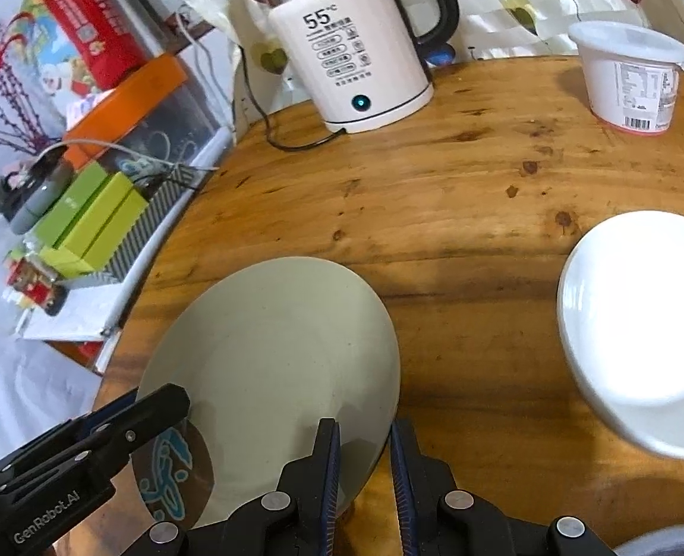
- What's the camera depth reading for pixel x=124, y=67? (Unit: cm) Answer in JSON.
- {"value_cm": 50.0}
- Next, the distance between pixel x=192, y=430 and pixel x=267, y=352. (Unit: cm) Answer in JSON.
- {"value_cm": 5.7}
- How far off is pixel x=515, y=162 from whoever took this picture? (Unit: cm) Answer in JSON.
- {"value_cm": 27.0}
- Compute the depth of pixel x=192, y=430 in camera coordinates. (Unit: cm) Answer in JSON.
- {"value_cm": 16.1}
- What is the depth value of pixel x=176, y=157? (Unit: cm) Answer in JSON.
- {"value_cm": 61.7}
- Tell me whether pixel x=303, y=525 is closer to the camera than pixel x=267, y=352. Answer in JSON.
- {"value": true}
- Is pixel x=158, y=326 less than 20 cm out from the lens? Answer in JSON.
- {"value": false}
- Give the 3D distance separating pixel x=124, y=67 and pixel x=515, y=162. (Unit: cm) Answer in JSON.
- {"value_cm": 65.6}
